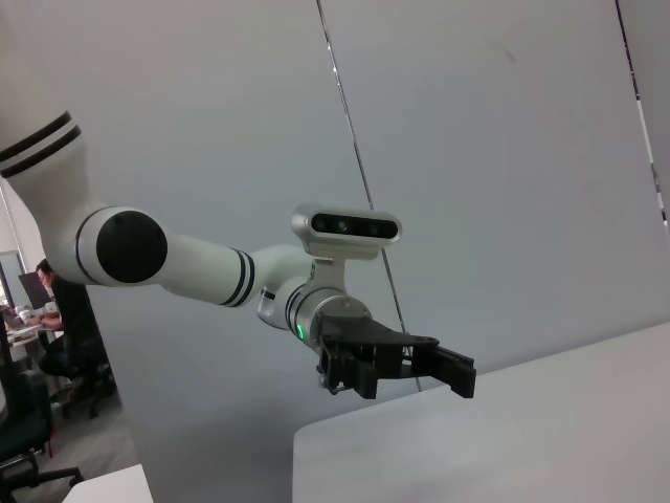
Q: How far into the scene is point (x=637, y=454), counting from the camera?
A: 0.581m
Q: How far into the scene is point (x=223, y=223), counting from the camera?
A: 0.862m
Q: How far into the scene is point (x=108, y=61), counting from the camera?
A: 0.824m
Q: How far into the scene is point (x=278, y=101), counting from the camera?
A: 0.846m
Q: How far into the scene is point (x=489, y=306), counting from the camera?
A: 0.905m
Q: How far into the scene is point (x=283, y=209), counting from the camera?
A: 0.866m
